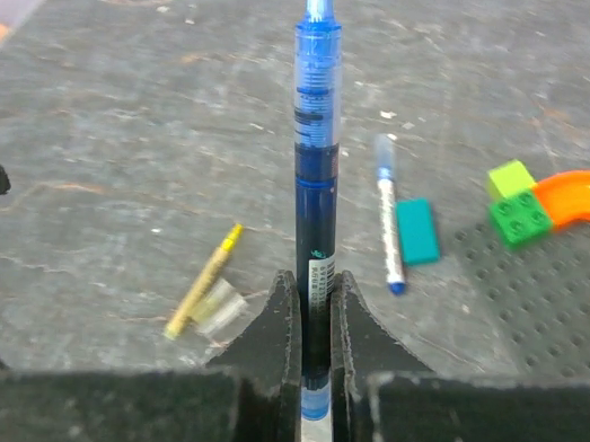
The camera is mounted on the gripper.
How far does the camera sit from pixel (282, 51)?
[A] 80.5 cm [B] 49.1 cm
[B] 49.1 cm
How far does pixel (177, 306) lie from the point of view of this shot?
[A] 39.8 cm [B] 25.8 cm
[A] 39.8 cm
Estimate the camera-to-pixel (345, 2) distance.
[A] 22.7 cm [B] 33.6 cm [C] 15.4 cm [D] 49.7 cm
[D] 49.7 cm
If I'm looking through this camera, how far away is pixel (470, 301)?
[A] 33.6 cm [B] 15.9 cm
[A] 33.6 cm
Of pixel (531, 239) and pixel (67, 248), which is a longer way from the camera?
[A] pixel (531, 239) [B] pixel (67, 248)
[B] pixel (67, 248)
